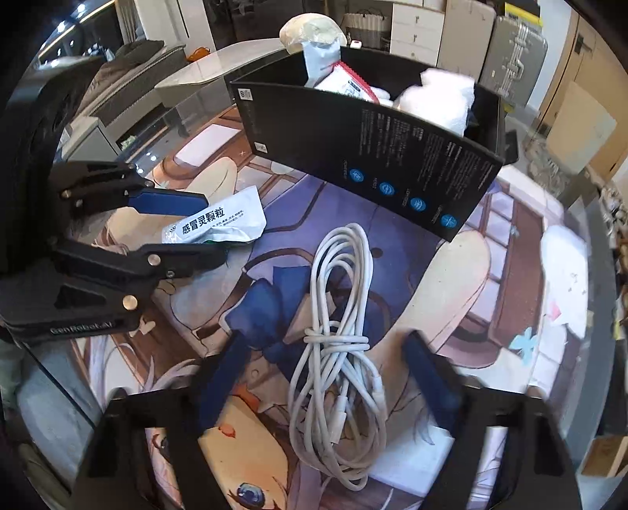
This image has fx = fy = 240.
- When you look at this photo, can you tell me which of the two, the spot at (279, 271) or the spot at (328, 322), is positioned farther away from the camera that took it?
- I think the spot at (279, 271).
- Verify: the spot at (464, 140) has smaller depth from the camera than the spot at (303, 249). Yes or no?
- Yes
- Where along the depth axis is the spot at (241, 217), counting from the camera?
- 5 inches from the camera.
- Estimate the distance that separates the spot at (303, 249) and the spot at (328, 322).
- Approximately 2 inches.
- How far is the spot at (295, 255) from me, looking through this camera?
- It's 5 inches away.
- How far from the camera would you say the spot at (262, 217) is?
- The spot at (262, 217) sits about 5 inches away.
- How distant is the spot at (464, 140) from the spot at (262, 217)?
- It comes to 4 inches.
